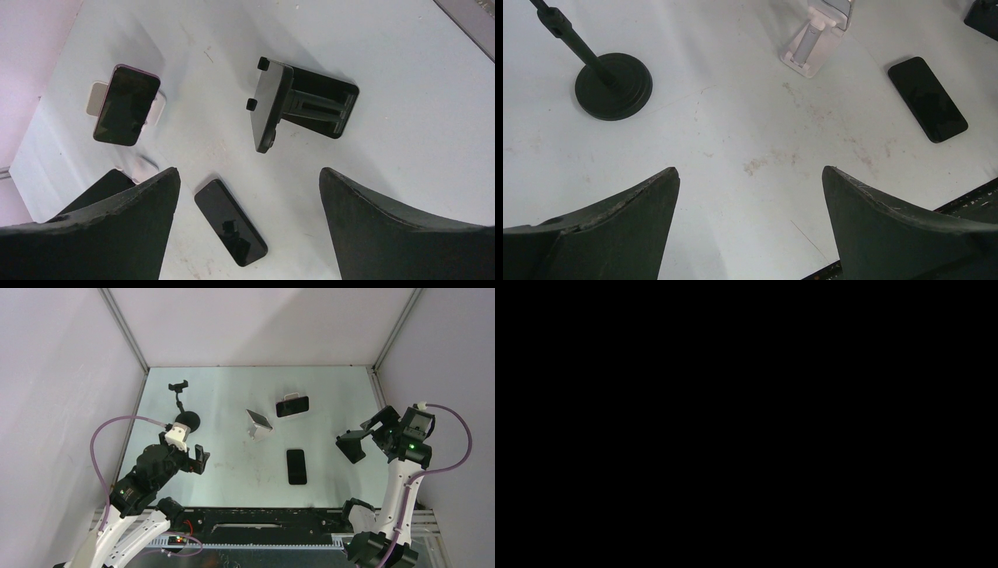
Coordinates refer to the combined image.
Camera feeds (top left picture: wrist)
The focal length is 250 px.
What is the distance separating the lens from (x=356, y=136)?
0.31 meters

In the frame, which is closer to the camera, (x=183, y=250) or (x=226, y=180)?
(x=226, y=180)

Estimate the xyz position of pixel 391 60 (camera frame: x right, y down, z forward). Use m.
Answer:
(0.160, -0.091, 0.282)

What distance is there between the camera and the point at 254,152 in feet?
1.26

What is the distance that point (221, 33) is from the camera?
0.38 meters

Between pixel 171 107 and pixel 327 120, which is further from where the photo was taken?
pixel 171 107

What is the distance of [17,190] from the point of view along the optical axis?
0.86 meters

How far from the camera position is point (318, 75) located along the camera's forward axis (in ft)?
1.03

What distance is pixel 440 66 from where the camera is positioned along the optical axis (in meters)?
0.26

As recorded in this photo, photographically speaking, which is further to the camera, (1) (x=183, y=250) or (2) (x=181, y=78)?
(1) (x=183, y=250)

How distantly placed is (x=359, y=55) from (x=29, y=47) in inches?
26.50

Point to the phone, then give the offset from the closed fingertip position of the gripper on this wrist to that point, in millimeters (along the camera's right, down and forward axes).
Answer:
(127, 103), offset (-198, -77, 256)

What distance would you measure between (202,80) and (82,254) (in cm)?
36.8

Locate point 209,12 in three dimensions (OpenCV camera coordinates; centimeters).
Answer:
(-6.2, -19.6, 38.4)

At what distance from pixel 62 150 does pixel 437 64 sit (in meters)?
0.80

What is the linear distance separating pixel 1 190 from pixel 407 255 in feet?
3.85

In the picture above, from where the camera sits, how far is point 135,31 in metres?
0.46

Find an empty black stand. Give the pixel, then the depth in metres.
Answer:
(298, 105), 0.258 metres

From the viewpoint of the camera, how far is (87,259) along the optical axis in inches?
2.62
